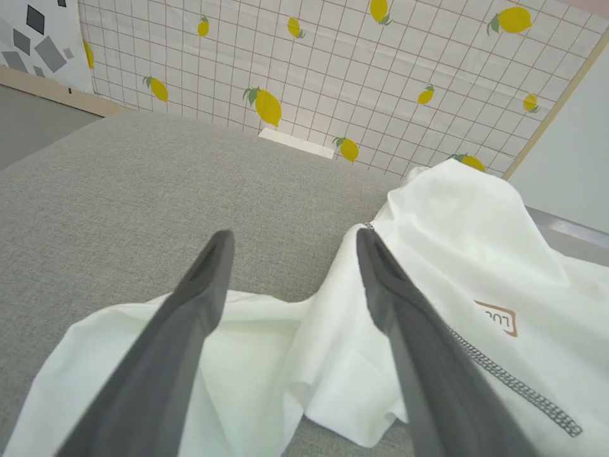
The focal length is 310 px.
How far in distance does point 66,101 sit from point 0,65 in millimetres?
248

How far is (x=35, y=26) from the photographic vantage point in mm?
803

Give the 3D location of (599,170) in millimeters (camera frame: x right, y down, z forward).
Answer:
(899, -177, 977)

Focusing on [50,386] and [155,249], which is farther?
[155,249]

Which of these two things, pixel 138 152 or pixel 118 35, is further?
pixel 118 35

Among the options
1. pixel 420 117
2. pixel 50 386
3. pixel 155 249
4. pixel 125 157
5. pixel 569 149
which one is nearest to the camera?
pixel 50 386

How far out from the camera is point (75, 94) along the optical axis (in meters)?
0.93

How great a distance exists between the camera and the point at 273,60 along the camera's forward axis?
2.538 ft

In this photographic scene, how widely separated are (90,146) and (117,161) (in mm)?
47

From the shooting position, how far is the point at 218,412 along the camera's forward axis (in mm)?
156

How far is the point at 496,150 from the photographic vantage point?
2.675 ft

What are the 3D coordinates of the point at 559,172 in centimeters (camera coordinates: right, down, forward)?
(79.0, -17.5, 100.1)

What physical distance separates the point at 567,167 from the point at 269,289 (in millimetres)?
1154

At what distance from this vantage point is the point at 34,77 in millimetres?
908

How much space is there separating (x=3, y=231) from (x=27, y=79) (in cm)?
111.1

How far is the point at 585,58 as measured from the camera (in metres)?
0.66

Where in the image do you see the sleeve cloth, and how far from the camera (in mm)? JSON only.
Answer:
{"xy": [258, 355], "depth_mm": 180}

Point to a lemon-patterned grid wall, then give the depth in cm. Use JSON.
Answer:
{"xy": [321, 63], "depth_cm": 76.2}

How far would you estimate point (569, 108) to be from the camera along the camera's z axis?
2.884 feet
